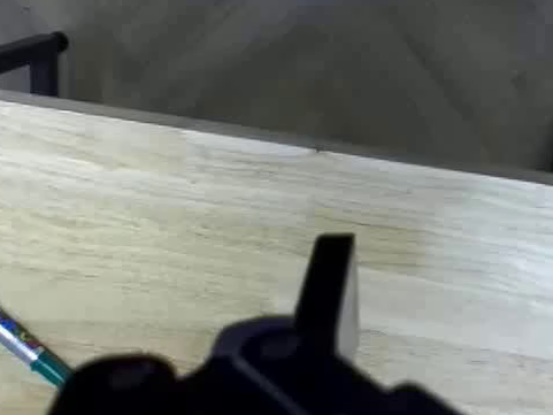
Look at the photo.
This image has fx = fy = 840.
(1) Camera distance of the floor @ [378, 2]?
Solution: 1.25 m
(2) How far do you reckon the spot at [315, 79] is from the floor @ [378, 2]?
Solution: 0.16 m
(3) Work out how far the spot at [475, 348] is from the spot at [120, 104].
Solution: 0.93 m
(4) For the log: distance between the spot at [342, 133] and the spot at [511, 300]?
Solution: 0.75 m
